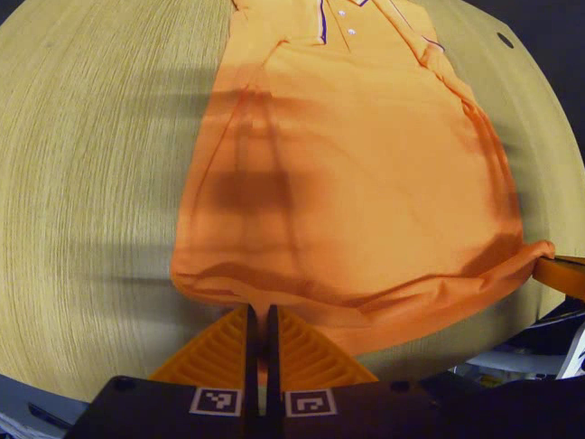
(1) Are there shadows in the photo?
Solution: Yes, several soft shadows
(2) Could you estimate how far the light wooden table at x=46, y=159 is from the camera? I need it in cm.
Solution: 18.3
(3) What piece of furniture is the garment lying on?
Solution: Table
(4) which one is more distant pixel x=329, y=143 or pixel x=171, y=365
Solution: pixel x=329, y=143
(5) What's the depth to the orange polo shirt at x=344, y=159? I need it in cm.
Solution: 24.1
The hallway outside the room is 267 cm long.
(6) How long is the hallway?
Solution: 267 cm
(7) Are the camera and pixel x=72, y=1 separated by more than 9.7 cm? (yes/no)
Solution: yes
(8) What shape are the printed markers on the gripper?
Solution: The printed markers are square.
